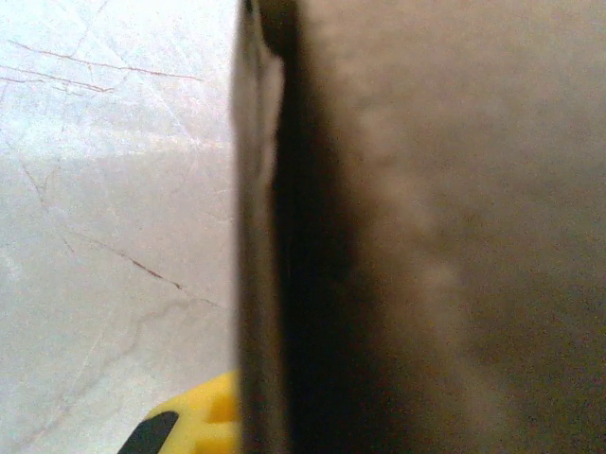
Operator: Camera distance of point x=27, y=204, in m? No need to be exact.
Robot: 0.09 meters
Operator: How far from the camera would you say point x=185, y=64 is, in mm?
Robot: 114 millimeters
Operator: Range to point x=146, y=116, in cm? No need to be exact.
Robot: 11 centimeters
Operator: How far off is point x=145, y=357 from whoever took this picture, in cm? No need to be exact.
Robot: 11 centimeters
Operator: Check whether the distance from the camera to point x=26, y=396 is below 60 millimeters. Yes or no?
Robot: no
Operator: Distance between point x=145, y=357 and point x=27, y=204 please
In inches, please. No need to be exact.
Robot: 2 inches
